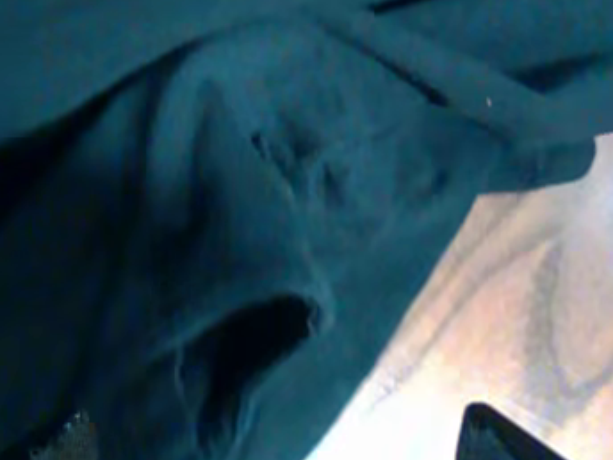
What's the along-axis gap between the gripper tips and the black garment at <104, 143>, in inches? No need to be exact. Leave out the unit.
2
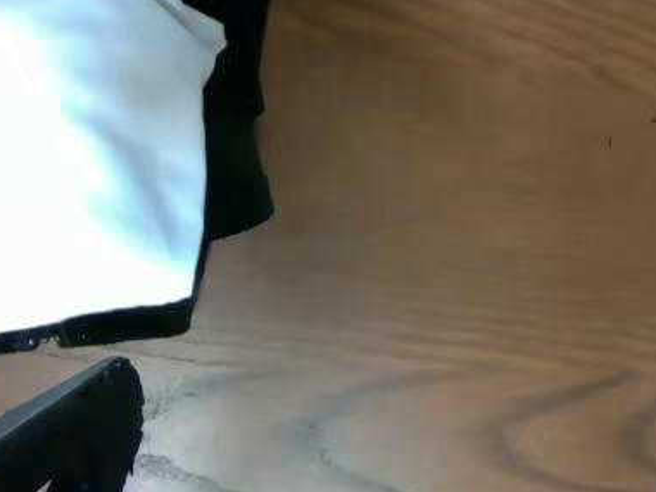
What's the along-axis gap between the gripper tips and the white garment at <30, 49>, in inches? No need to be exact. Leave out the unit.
4
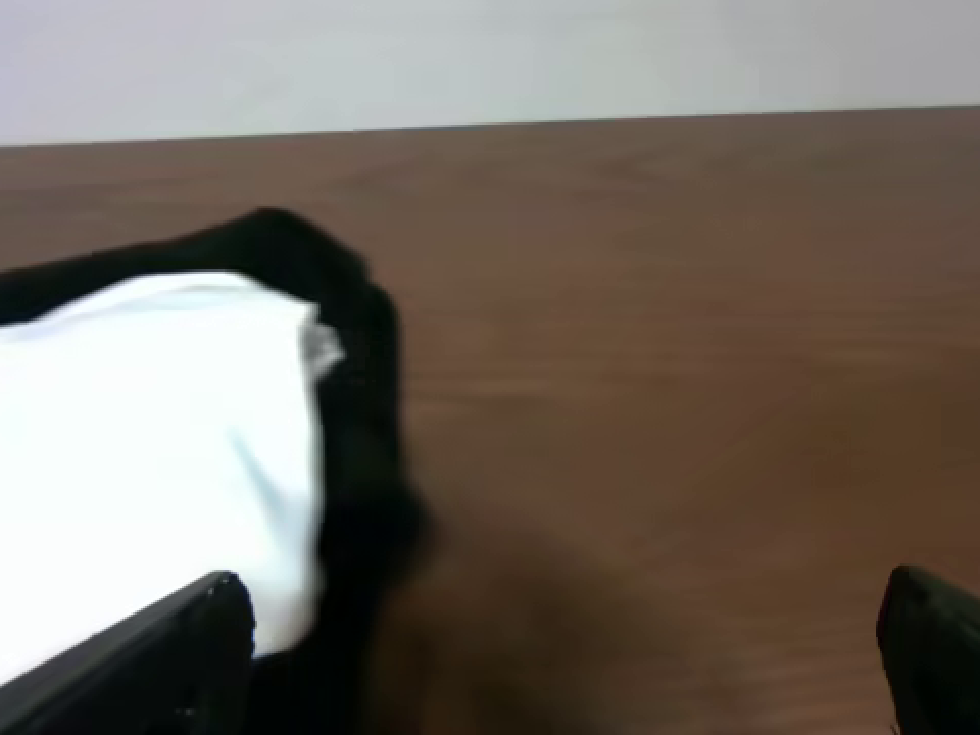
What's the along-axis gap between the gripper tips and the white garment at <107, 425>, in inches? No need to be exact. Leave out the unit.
3
